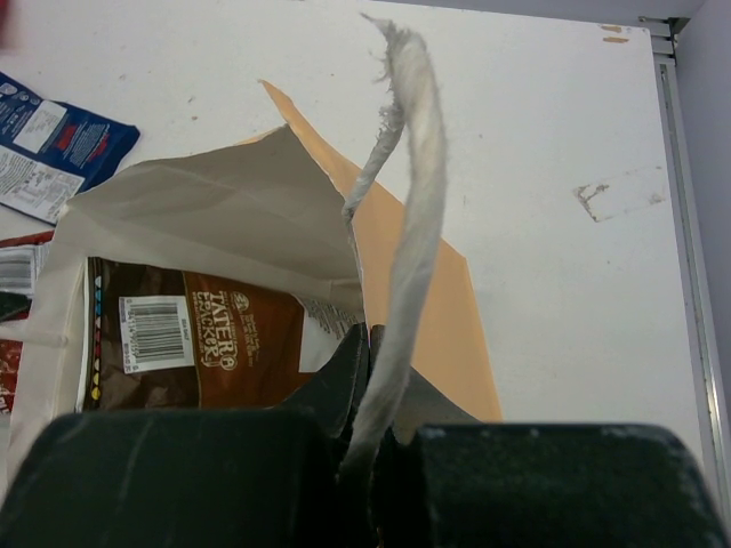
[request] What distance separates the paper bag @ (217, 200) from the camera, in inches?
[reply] About 9.1 in
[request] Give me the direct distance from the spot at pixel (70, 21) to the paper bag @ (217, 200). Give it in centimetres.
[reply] About 51.7 cm
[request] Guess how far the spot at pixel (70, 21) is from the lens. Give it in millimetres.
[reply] About 549 mm
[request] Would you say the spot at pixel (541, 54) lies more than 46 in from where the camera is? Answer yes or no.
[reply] No
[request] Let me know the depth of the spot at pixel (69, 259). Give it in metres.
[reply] About 0.213 m
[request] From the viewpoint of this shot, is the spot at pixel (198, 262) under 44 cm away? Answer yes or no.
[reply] Yes
